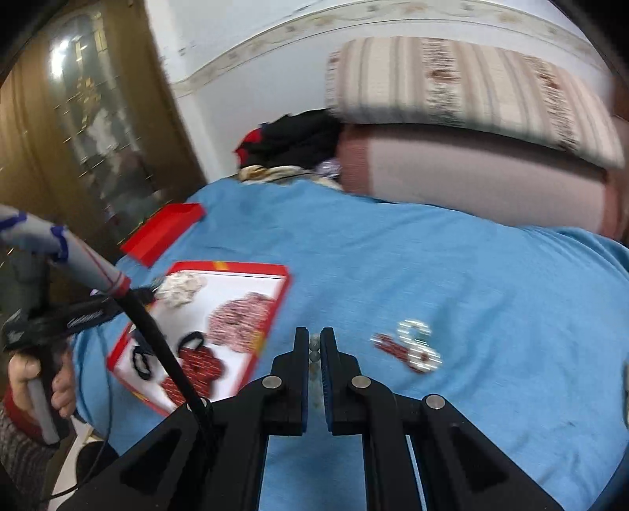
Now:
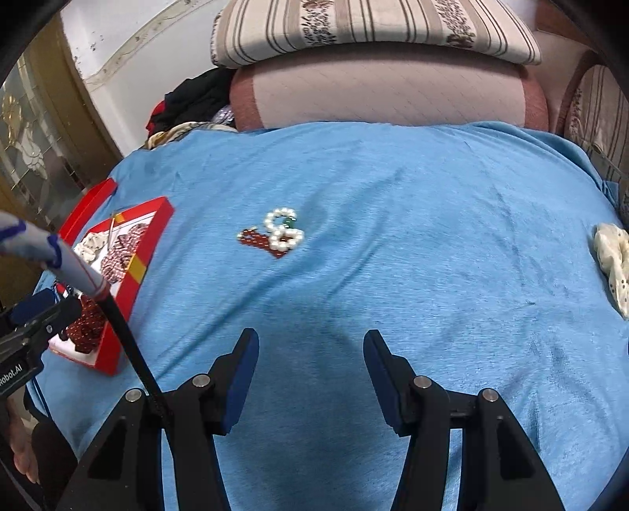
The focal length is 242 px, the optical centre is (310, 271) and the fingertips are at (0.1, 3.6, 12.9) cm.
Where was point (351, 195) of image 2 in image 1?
[474, 321]
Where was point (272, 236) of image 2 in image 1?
[410, 352]
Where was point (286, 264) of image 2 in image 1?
[427, 387]
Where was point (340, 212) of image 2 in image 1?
[466, 339]
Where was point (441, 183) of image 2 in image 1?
[535, 312]
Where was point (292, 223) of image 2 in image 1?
[427, 341]
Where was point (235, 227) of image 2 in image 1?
[370, 328]
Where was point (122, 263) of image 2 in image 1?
[242, 336]
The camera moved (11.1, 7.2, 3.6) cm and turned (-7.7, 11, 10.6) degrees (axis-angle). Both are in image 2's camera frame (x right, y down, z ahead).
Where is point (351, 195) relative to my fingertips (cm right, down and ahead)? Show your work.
Match in image 1: (474, 321)
Lens distortion: too large to triangulate
Depth by eye: about 24.6 cm
Right of the camera: about 4.3 cm
Down from the camera: about -8.1 cm
From the fingertips = (right, down, depth) - fingertips = (4.3, -8.1, 24.6) - (0.1, 3.6, 12.9) = (4.2, -11.7, 11.7) cm
Between the fingers? no
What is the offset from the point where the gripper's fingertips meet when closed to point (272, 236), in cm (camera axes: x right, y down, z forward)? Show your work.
Match in image 1: (410, 352)
Lens distortion: too large to triangulate
Depth by eye: about 22.9 cm
Right of the camera = (x - centre x) * depth / focal length = (272 - 310) * 22.9 / 242 = -3.6 cm
Down from the camera = (y - centre y) * depth / focal length = (236 - 271) * 22.9 / 242 = -3.3 cm
From the fingertips = (right, down, depth) - fingertips = (-3.6, -3.3, 22.9) - (0.1, 3.6, 12.9) = (-3.7, -6.9, 10.0) cm
Between the fingers? no
